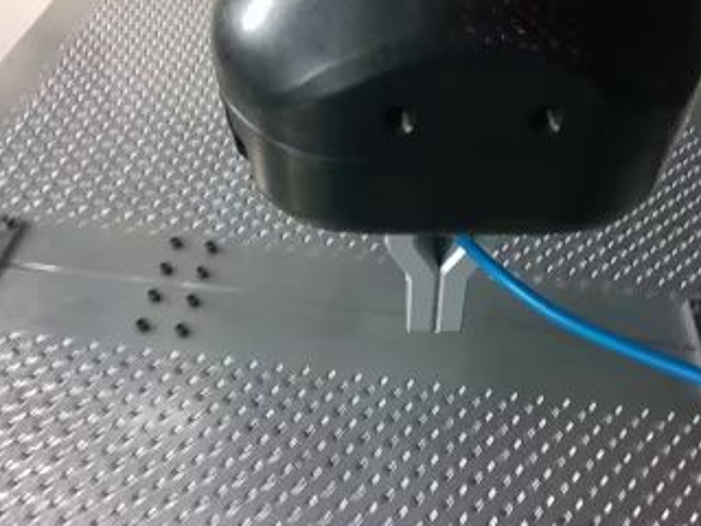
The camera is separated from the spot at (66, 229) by 59.0cm.
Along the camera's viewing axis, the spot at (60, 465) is 44.7cm out.
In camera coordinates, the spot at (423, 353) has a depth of 52.1cm.
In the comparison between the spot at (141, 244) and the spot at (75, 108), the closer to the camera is the spot at (141, 244).
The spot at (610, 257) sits 60.2cm from the camera.
